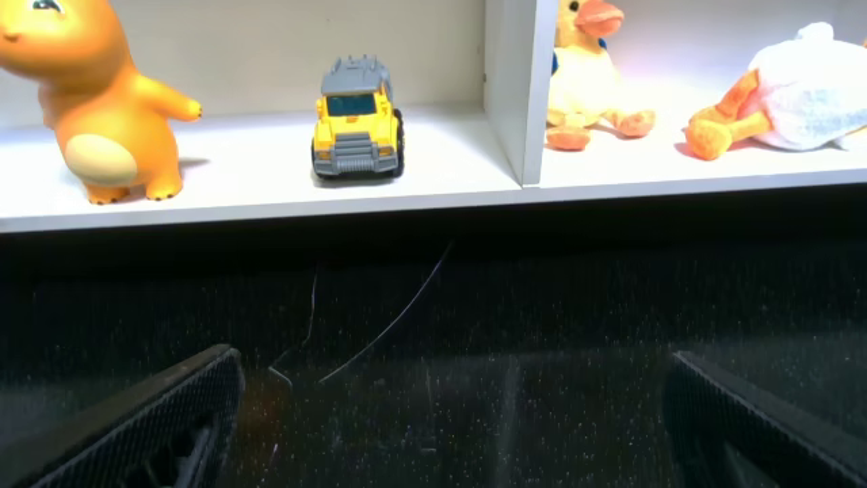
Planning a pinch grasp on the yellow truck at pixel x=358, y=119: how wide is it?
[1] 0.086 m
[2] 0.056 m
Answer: 2
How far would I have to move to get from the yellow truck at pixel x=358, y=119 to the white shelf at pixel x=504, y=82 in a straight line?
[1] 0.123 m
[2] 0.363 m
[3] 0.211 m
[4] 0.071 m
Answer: 1
